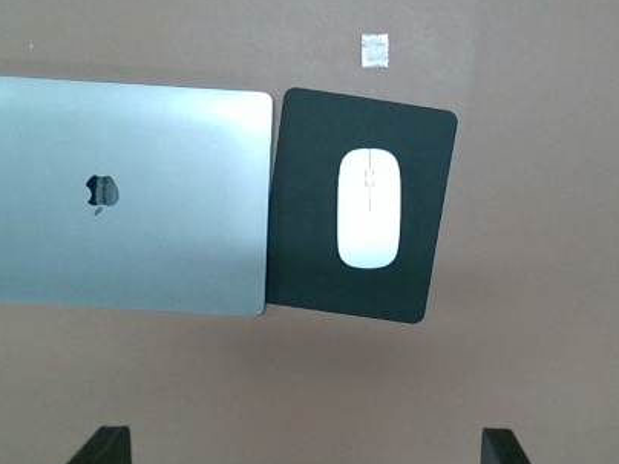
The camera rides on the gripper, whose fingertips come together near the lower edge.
Next target the mouse at (x=370, y=207): what gripper-frame move gets the fingertips there? Answer in metres. Round it.
0.03 meters to the right, 0.04 meters up and 0.40 meters forward.
